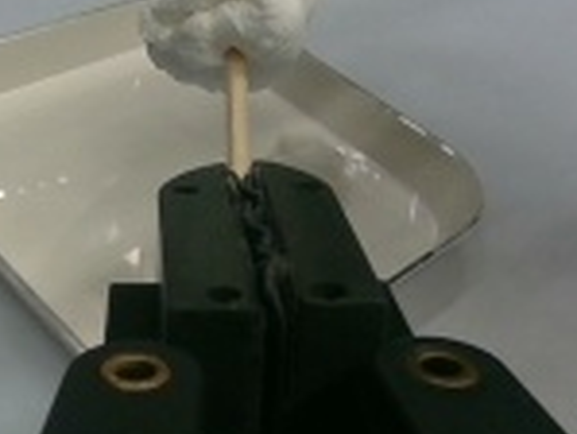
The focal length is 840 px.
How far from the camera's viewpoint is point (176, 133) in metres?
0.284

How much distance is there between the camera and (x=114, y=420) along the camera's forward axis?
0.212ft

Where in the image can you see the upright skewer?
(238, 114)

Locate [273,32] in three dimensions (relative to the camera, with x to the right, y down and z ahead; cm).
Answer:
(-0.3, -3.3, 15.0)

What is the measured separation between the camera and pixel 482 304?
26.4cm

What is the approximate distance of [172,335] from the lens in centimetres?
7.8

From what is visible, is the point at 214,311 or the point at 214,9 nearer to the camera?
the point at 214,311

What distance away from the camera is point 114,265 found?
23.2 cm

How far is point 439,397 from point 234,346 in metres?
0.019

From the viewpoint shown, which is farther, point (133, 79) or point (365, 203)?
point (133, 79)

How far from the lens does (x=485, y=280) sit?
0.893 ft

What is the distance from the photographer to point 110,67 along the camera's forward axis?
30.3 centimetres

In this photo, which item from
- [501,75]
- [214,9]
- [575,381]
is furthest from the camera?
[501,75]

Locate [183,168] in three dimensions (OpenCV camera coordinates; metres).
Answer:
(-0.035, -0.016, 0.271)

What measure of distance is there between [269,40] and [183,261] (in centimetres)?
7.4

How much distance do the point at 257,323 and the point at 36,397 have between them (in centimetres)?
13.7

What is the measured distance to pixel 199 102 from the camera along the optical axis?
0.300m

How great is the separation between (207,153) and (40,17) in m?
0.100
